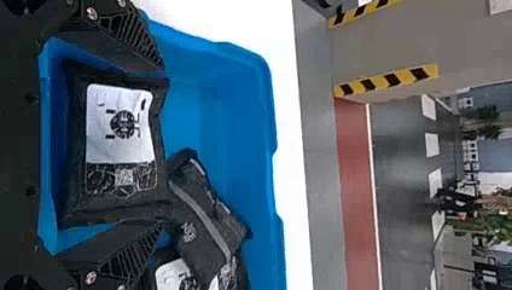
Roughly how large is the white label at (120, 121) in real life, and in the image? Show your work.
True span: about 6.6 cm
Edges: (120, 87), (120, 162)
Apparent span = 162 - 87 = 75 px
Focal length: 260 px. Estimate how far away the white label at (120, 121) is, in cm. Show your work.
Depth = focal length * true span / apparent span = 260 * 6.6 / 75 = 22.9 cm
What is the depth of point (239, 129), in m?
0.343
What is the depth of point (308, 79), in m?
2.070
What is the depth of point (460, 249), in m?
7.675
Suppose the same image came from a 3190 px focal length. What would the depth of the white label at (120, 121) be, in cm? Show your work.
Depth = focal length * true span / apparent span = 3190 * 6.6 / 75 = 280.7 cm
